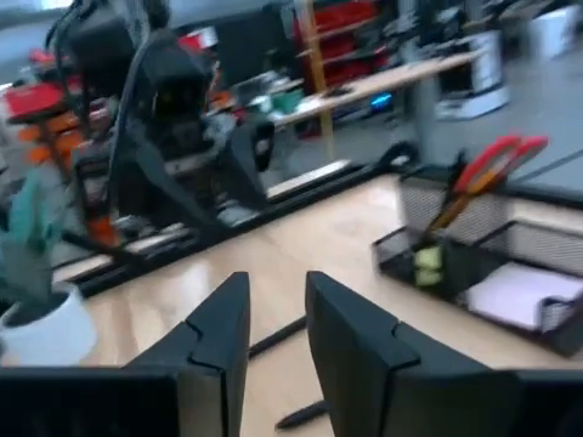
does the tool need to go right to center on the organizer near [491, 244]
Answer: Yes
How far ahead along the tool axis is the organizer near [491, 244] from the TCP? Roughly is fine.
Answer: 26 centimeters or so.
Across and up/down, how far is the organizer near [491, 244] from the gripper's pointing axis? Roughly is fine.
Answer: Shift 24 centimeters to the right and 10 centimeters down.
